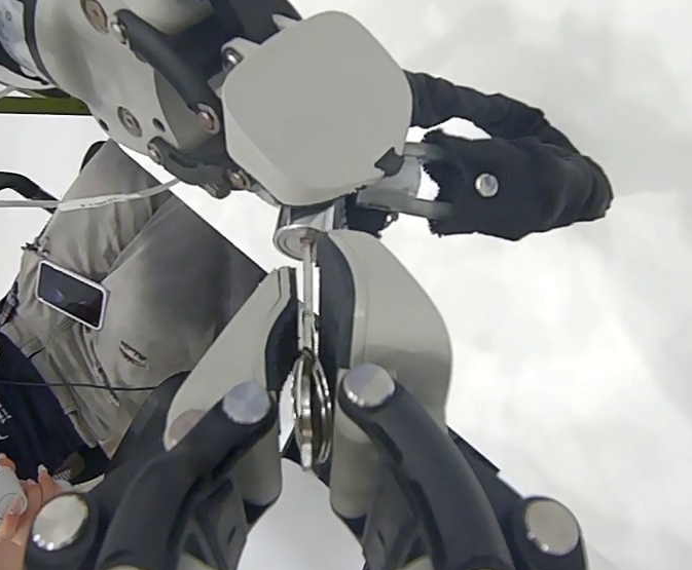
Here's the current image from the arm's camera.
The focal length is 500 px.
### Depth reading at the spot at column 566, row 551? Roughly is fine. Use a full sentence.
The camera sees the spot at column 566, row 551 at a depth of 68 millimetres.

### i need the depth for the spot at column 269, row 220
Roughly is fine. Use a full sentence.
From the lens, the spot at column 269, row 220 is about 500 millimetres away.

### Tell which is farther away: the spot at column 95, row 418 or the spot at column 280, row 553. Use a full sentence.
Of the spot at column 95, row 418 and the spot at column 280, row 553, the more remote from the camera is the spot at column 95, row 418.

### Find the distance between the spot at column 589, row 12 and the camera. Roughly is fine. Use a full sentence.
In camera coordinates, the spot at column 589, row 12 has a depth of 317 millimetres.

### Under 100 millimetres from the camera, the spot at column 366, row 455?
Yes

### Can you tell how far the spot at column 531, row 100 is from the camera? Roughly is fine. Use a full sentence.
From where the picture was taken, the spot at column 531, row 100 is about 349 millimetres away.

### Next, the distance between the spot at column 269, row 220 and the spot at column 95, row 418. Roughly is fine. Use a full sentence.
distance from the spot at column 269, row 220 to the spot at column 95, row 418 is roughly 548 millimetres

